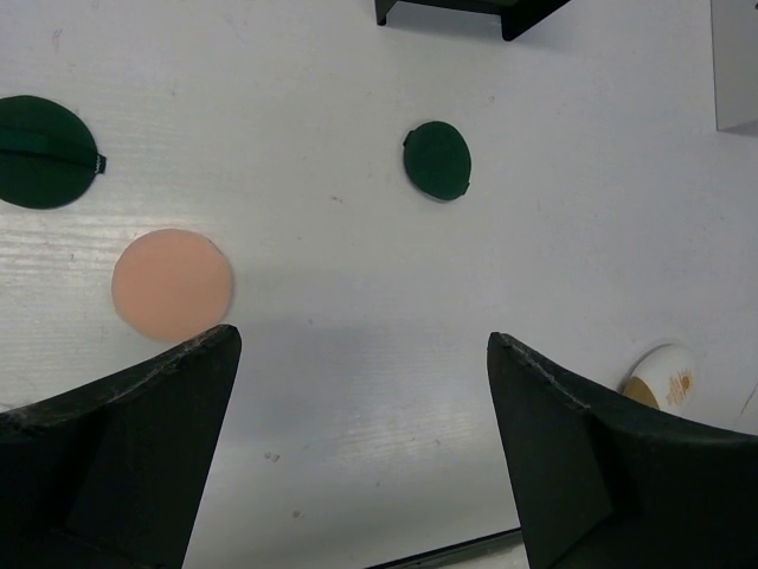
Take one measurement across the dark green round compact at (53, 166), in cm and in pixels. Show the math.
True span ≈ 5.1 cm
Opposite edges: (53, 102), (53, 208)
Span in pixels = 208 - 102 = 106 px
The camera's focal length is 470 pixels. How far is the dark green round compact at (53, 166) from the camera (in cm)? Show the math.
Depth = focal length * true span / span in pixels = 470 * 5.1 / 106 = 22.6 cm
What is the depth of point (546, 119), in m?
0.35
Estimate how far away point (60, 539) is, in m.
0.07
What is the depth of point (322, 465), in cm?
28.9
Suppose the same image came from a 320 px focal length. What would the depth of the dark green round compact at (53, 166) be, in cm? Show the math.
Depth = focal length * true span / span in pixels = 320 * 5.1 / 106 = 15.4 cm
